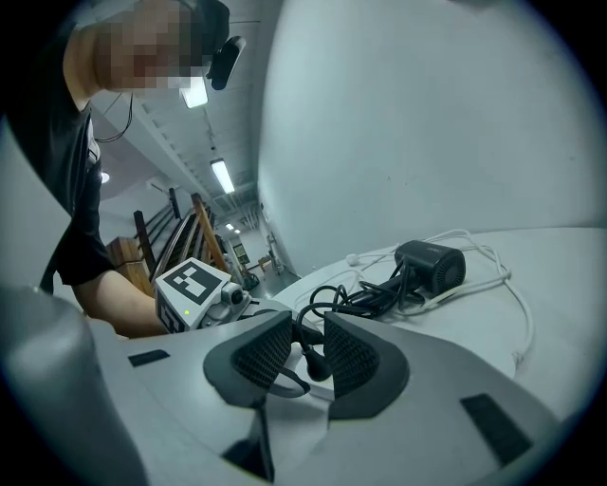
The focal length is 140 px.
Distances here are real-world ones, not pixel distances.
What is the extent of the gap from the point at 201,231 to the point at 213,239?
35.2cm

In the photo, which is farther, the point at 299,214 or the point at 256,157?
the point at 256,157

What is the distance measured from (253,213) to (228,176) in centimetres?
190.4

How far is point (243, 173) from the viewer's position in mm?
2737

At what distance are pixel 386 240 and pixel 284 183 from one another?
1190mm

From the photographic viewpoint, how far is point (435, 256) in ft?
0.507

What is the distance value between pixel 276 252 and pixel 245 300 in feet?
12.458

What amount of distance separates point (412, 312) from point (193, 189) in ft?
10.108

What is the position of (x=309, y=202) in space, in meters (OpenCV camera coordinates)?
(0.036, -0.307, 1.072)

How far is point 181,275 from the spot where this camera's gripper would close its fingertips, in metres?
0.137

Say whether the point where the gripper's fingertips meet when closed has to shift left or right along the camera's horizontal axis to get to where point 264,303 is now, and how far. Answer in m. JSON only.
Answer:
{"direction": "left", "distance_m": 0.052}

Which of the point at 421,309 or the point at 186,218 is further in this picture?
the point at 186,218

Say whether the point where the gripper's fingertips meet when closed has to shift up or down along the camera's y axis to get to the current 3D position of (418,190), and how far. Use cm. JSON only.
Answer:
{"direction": "up", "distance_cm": 20.9}

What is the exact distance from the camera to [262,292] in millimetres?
3074

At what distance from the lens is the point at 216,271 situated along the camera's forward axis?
17.7 centimetres

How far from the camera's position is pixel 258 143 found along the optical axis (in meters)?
1.625

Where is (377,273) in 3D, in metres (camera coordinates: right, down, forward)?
(0.175, 0.076, 0.322)

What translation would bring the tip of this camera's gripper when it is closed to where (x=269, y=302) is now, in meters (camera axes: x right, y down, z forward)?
(-0.044, 0.034, 0.090)

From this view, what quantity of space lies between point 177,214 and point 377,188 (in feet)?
17.021

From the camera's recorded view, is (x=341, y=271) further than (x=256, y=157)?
No

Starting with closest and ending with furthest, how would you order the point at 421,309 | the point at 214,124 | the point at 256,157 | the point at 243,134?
the point at 421,309 → the point at 214,124 → the point at 243,134 → the point at 256,157

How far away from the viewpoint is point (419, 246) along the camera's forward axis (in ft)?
0.662

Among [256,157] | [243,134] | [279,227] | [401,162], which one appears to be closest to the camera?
[401,162]

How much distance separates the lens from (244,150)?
6.781 feet

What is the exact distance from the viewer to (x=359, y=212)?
0.633 meters

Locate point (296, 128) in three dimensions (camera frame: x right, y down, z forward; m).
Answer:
(-0.054, -0.721, 0.762)

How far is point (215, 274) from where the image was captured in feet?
0.555
